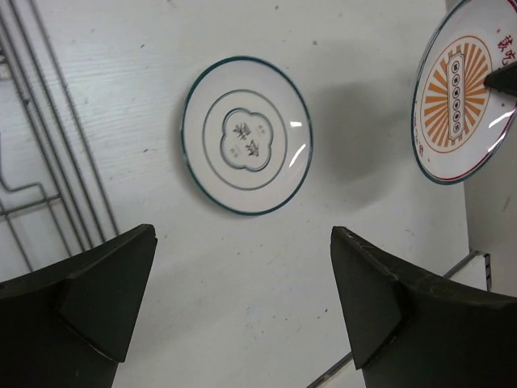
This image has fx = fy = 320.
In the pointing direction, the distance still to close between the jaws and the white plate seen at <246, 132> is 21.9 centimeters.
